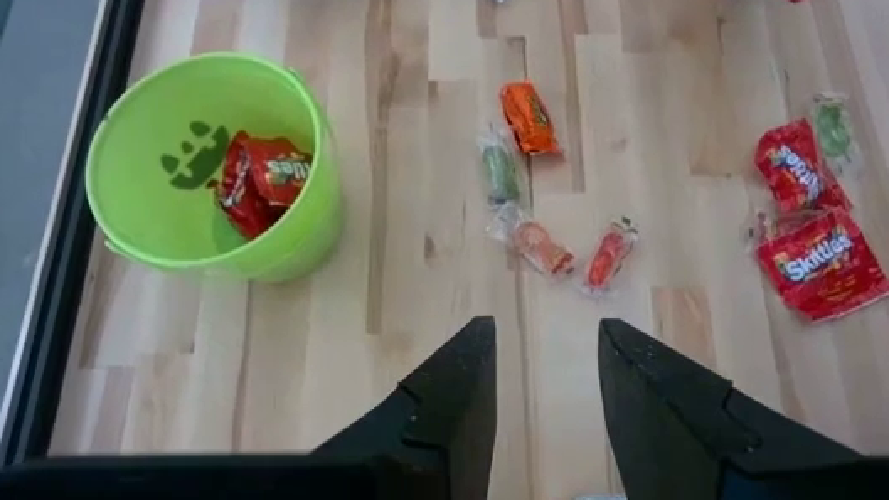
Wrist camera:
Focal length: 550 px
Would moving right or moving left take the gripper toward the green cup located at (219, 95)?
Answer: left
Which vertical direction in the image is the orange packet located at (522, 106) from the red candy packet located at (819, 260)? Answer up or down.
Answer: up
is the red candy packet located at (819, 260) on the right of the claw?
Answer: yes
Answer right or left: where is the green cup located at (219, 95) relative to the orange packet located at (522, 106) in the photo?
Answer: left
